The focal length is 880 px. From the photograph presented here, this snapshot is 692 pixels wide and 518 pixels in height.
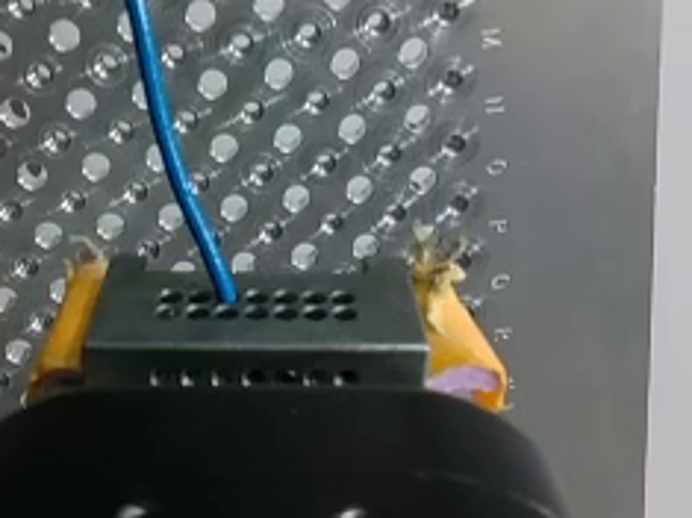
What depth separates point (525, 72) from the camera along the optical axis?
0.989 ft

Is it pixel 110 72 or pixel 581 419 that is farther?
pixel 581 419

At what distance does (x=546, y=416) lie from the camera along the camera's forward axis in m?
0.356

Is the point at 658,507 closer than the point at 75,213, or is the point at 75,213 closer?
the point at 75,213

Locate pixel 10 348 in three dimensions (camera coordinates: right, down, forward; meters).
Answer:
(-0.124, 0.033, 0.319)

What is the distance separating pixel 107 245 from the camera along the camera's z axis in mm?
308

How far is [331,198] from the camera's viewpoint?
31.1 centimetres

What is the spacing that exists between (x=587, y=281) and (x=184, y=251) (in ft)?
0.484

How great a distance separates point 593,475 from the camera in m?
0.370

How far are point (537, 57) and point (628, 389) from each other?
0.452 ft

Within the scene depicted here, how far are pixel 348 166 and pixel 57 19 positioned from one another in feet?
0.353

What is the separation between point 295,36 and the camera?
28.8 cm

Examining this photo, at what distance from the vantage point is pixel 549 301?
33.6 cm

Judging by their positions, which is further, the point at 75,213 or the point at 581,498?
the point at 581,498

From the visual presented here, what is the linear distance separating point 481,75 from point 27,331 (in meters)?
0.185

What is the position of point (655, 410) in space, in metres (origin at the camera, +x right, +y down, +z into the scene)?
(0.390, 0.193, 1.176)

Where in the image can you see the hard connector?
[257, 319]

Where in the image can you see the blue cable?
(151, 86)

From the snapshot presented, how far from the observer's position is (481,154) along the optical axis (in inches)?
12.23
